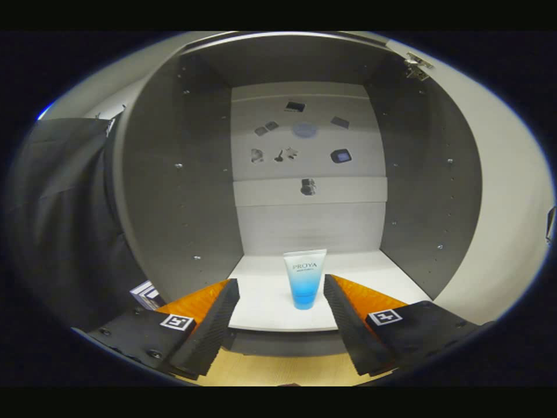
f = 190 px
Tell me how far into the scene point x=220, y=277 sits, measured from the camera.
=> approximately 33.9 cm
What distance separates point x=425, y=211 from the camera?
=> approximately 26.6 cm
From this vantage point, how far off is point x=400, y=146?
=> approximately 31.9 cm
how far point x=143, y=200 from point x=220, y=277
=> approximately 23.9 cm
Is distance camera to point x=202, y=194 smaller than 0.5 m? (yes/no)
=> yes
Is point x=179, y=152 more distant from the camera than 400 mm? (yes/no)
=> no
